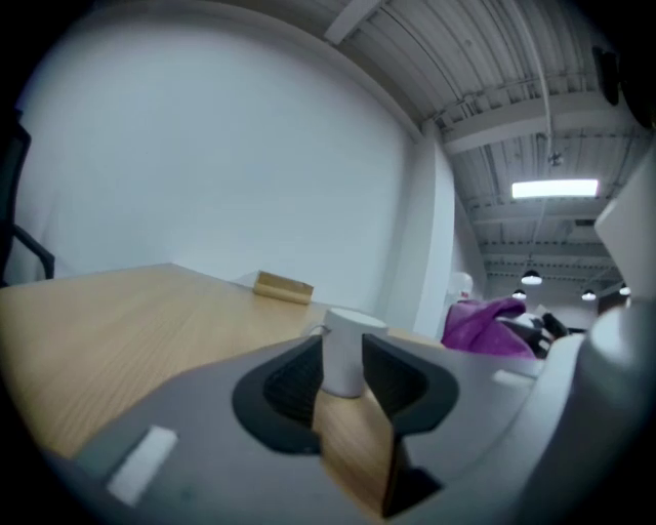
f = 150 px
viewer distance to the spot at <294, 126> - 25.3in
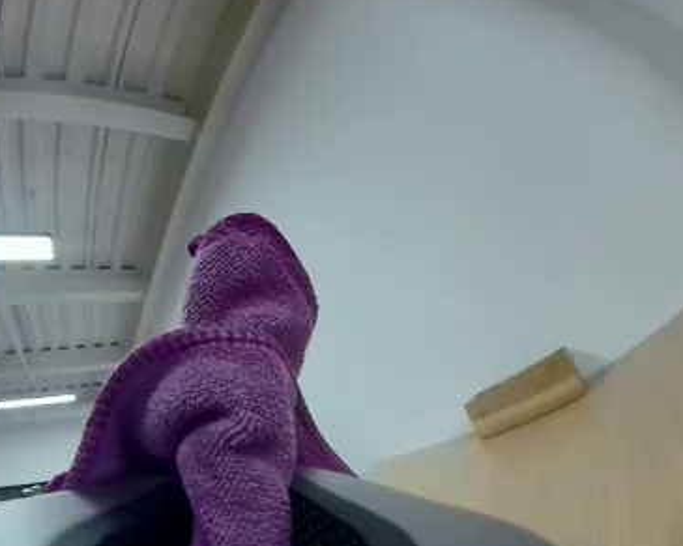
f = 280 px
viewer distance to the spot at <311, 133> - 40.8in
